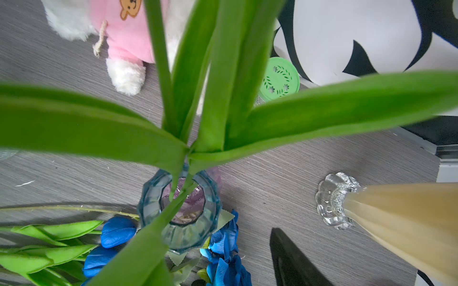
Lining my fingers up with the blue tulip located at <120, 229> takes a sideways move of 14.1 cm left.
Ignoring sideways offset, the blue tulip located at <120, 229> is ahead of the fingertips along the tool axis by 8.6 cm.
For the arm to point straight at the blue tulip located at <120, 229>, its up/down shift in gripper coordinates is 11.1 cm down.
